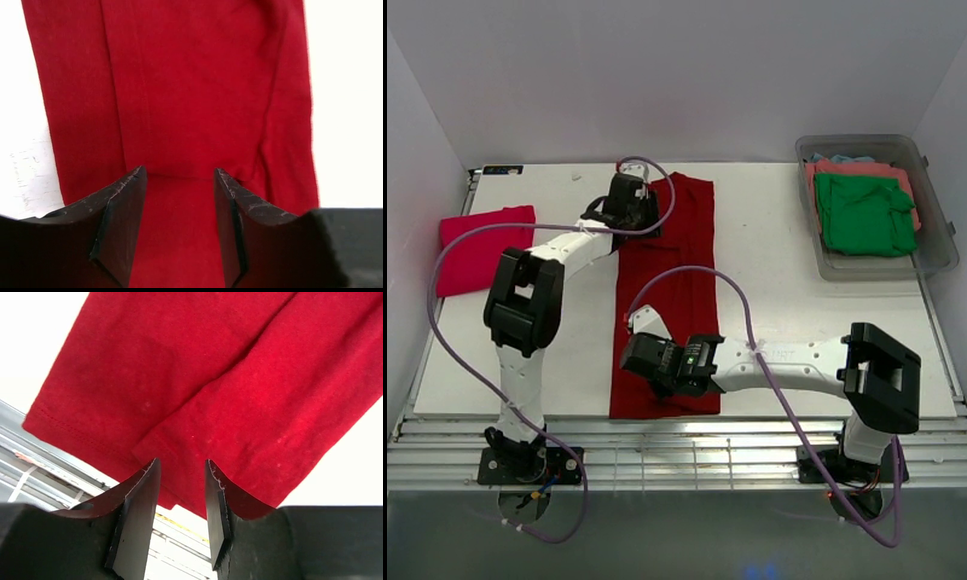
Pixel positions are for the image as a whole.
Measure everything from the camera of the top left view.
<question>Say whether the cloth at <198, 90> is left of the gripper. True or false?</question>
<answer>False</answer>
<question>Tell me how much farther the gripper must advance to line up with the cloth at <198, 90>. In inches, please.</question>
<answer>3.5 in</answer>
